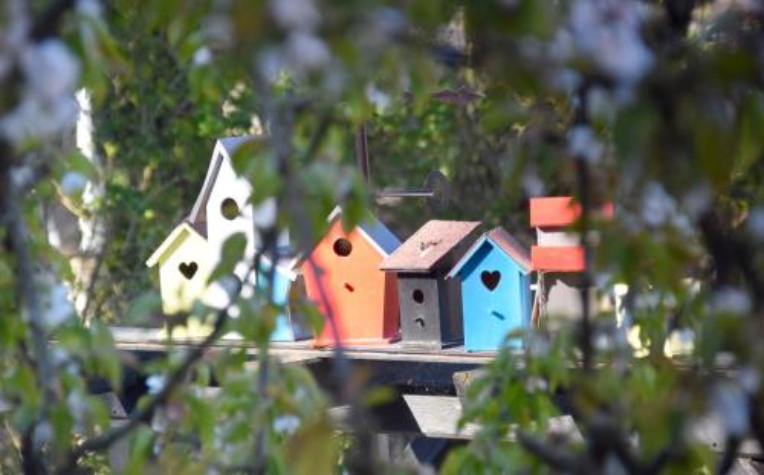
The birdhouse at (x=210, y=242) is at a depth of 3.60 meters.
The distance between the camera and the wooden plank shelf at (x=301, y=348) comes out to 3.37 meters.
The picture puts point (x=228, y=255) at a depth of 2.11 meters.
The camera is separated from the orange birdhouse at (x=353, y=283) by 3.48 meters.
A straight line from the wooden plank shelf at (x=301, y=348) to the birdhouse at (x=210, y=242) would be 0.33 meters long.
Checking point (x=570, y=43) against the blue birdhouse at (x=494, y=289), the one with less depth is point (x=570, y=43).
Point (x=671, y=408) lies at roughly 1.96 meters from the camera.
